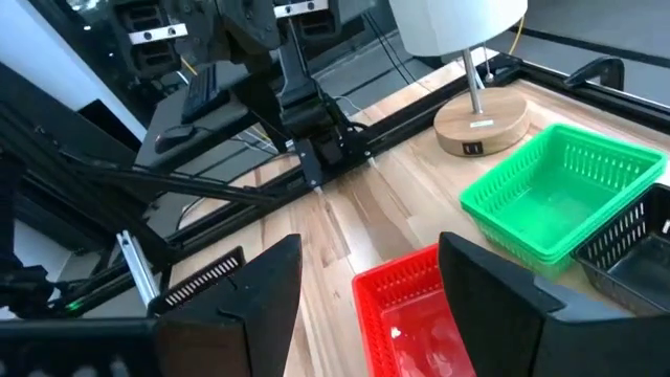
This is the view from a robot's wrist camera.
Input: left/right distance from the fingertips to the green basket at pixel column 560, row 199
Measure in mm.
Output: 243 millimeters to the right
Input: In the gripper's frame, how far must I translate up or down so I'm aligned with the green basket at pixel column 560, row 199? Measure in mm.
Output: 92 millimeters down
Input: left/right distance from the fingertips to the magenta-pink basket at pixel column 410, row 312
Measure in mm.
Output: 64 millimeters to the right
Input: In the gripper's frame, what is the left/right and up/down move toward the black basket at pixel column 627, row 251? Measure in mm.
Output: 267 millimeters to the right; 115 millimeters down
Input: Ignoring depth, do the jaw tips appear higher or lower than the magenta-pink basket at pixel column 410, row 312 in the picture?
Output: higher
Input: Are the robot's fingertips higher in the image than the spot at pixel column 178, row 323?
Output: yes
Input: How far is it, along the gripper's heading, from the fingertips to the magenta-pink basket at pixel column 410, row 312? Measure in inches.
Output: 7.6 inches
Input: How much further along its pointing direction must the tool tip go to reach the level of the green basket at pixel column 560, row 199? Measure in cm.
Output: 26.2 centimeters
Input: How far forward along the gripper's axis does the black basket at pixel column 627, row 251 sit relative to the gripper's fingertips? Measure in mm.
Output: 185 millimeters
